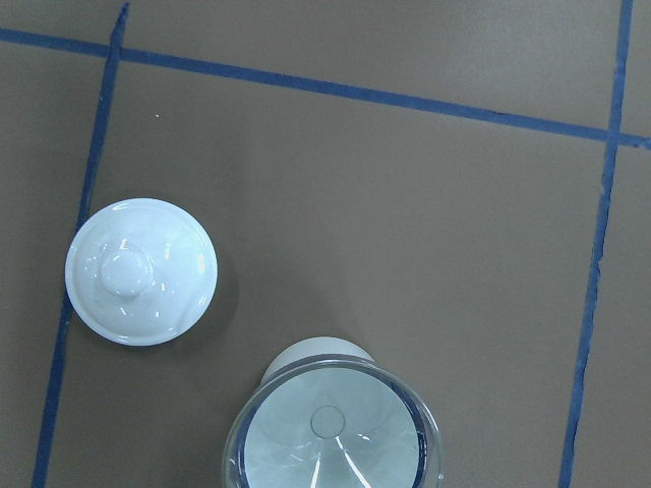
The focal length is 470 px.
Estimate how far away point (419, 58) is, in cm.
36.9
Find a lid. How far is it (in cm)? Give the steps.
Position in the image: (140, 263)
Opposite edges: (88, 325), (193, 219)
Apparent size = √((193 − 88)² + (325 − 219)²) = 149 px
Physical size ≈ 10.5 cm
Depth = focal length × physical size ÷ apparent size = 470 × 10.5 ÷ 149 = 33.1 cm
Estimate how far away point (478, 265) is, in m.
0.368
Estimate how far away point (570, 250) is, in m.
0.372
